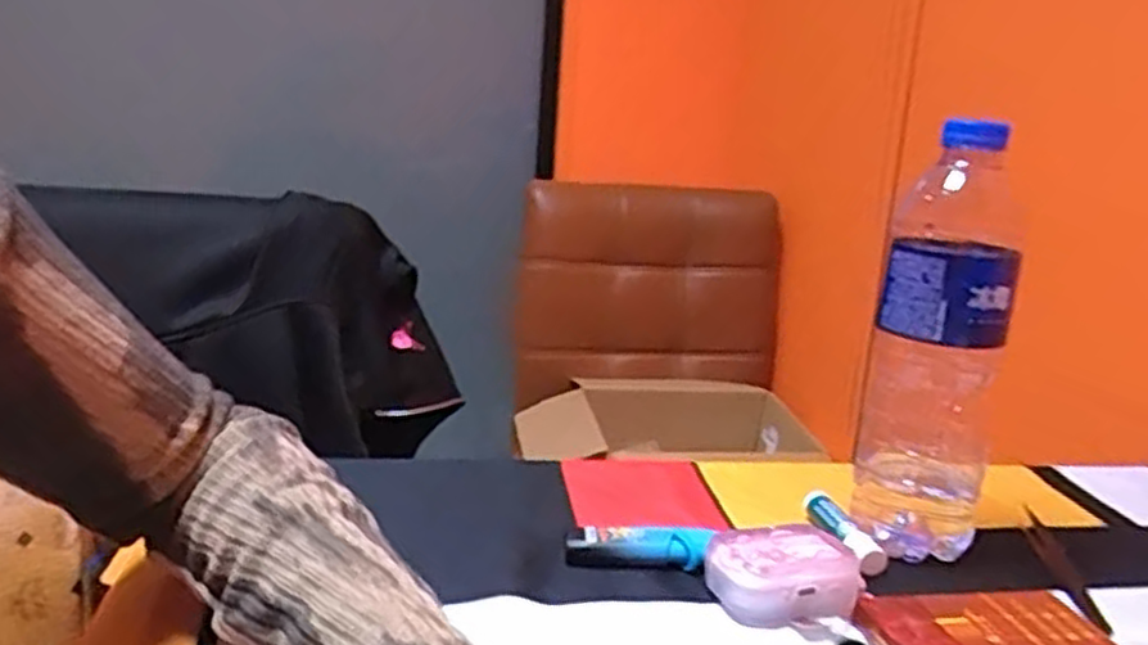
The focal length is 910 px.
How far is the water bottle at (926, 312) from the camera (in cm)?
48.1
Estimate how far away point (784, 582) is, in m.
0.410
